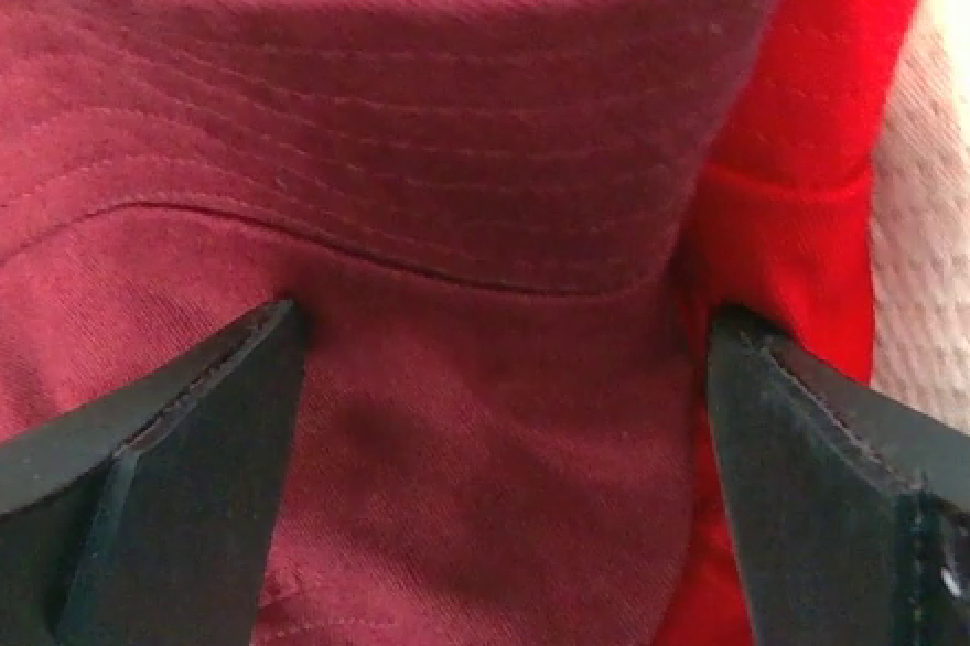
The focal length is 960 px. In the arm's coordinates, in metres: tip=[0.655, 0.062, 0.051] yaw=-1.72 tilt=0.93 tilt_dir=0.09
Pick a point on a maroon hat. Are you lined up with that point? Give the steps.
Maroon hat: at (331, 67)
Spot straight below the gripper: (498, 327)
Gap right in the picture ~ -0.014 m
Gap up in the picture ~ 0.037 m
Picture right, in the arm's axes = (cos(yaw), sin(yaw)) = (cos(-1.72), sin(-1.72)) = (-0.149, -0.989)
Picture up, in the arm's axes = (-sin(yaw), cos(yaw)) = (0.989, -0.149)
Move = gap right * picture right + gap up * picture up = -0.014 * (-0.149, -0.989) + 0.037 * (0.989, -0.149) = (0.039, 0.008) m
Goal = tip + move = (0.655, 0.062) + (0.039, 0.008) = (0.694, 0.070) m
Distance to move = sqrt(0.039**2 + 0.008**2) = 0.040 m
Lined up (within 0.02 m)? 0.040 >= 0.02, so no
